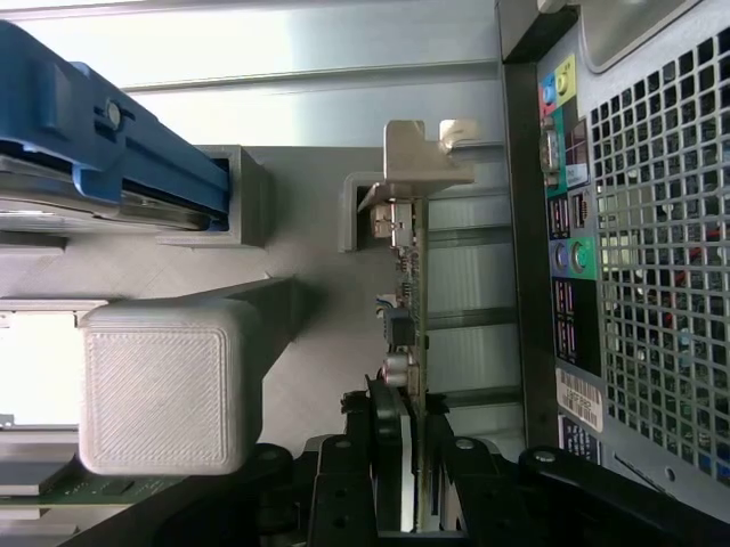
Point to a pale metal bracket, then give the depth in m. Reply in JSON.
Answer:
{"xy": [418, 158], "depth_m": 0.103}

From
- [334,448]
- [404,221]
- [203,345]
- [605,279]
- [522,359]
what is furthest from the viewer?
[522,359]

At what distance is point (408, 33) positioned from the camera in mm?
213

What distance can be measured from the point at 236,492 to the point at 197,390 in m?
0.03

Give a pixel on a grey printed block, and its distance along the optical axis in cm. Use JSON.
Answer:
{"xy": [172, 388], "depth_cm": 7.3}

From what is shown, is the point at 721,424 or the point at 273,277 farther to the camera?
the point at 273,277

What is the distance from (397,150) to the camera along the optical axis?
0.10 meters

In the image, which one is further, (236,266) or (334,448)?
(236,266)

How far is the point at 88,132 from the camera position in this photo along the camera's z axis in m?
0.08

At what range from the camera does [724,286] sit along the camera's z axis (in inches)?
4.25

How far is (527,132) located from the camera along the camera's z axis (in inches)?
7.82

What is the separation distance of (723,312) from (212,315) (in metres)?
0.12

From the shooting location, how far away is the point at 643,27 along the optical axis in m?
0.13

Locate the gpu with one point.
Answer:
[411,285]

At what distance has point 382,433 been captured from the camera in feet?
0.43

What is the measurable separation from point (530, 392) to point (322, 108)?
0.543 feet

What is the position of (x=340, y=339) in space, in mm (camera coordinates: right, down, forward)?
(-11, 29, 215)

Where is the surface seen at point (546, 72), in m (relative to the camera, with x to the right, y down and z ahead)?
(0.078, -0.088, 0.190)

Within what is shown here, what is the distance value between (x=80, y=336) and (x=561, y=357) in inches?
7.31

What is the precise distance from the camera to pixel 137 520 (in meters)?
0.08
